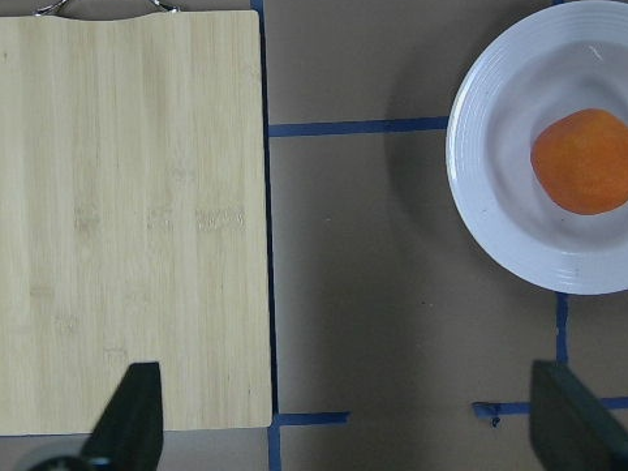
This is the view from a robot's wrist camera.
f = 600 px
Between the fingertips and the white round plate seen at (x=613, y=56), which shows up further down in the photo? The fingertips
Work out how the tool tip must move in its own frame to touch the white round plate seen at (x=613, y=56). Right: 0.233 metres, then up: 0.104 metres, then forward: 0.315 metres
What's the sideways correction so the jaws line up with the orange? Right: 0.192 metres
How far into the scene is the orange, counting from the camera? Approx. 0.421 metres
